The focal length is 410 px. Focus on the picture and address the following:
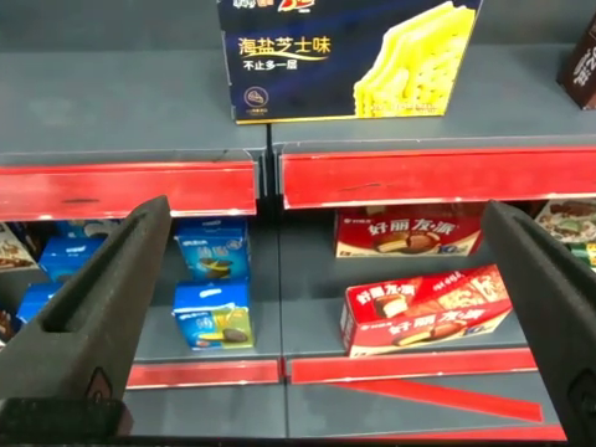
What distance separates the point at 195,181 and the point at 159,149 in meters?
0.035

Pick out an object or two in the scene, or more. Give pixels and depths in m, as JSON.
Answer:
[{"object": "dark blue box", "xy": [347, 56], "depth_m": 0.281}]

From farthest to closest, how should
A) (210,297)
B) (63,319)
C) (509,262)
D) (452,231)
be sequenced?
(452,231) → (210,297) → (509,262) → (63,319)

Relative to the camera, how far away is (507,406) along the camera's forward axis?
0.789 m

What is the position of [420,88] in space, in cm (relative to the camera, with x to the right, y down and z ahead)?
(9.1, -10.1, 30.4)

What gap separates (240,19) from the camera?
0.257 metres

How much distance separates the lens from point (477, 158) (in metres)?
0.307

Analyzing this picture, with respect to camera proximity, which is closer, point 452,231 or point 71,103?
point 71,103

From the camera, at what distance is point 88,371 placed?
73 mm

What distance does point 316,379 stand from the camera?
65.1 cm

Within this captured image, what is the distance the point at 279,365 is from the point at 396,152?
44.4 centimetres

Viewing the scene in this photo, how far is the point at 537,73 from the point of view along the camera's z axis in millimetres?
355

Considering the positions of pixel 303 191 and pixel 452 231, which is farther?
pixel 452 231

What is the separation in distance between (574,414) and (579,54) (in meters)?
0.336

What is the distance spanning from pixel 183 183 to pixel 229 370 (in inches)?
16.43

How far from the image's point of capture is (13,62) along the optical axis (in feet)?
1.189

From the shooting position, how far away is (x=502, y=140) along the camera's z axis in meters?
0.306

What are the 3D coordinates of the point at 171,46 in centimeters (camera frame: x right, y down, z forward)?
(-12.1, -17.0, 39.0)
